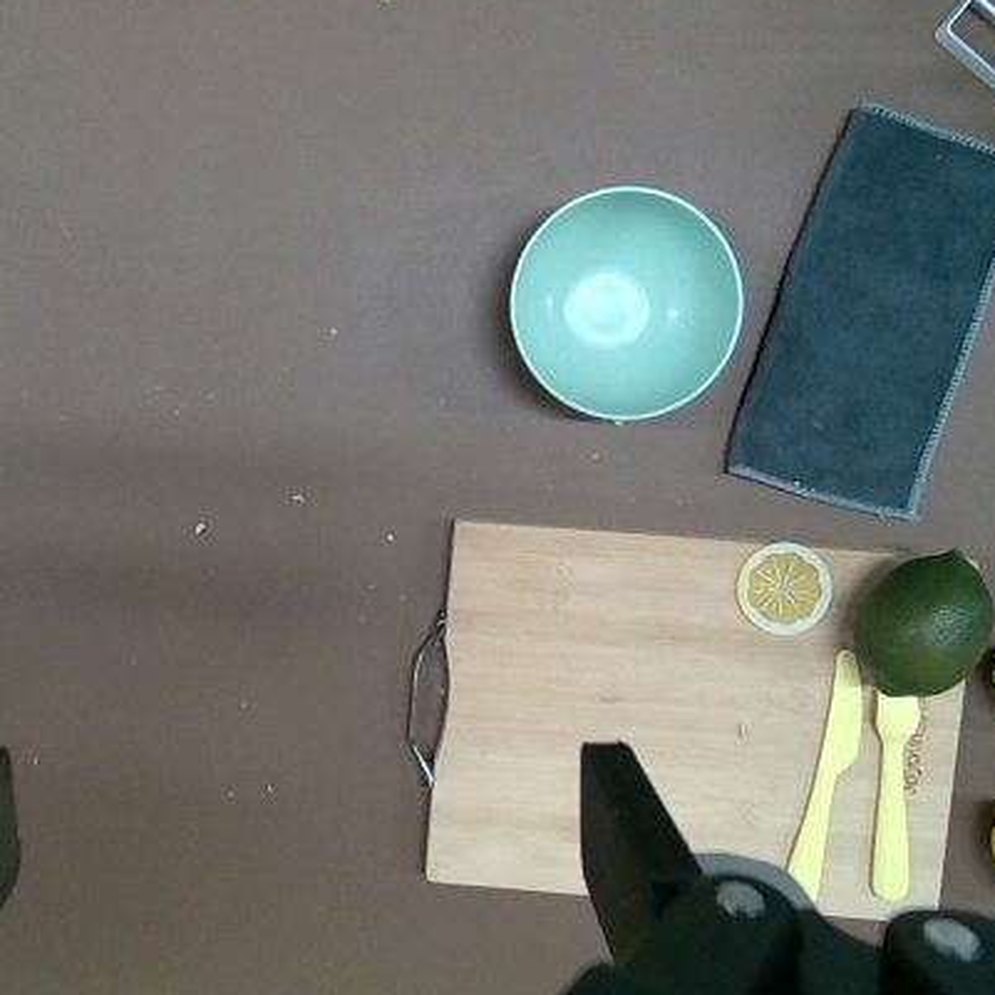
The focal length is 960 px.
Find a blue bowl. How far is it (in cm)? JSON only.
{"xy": [624, 284], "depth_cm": 58.3}
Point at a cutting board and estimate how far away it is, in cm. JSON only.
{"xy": [586, 636], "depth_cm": 60.0}
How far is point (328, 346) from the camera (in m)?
0.605
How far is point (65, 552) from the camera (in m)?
0.619
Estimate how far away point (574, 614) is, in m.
0.599
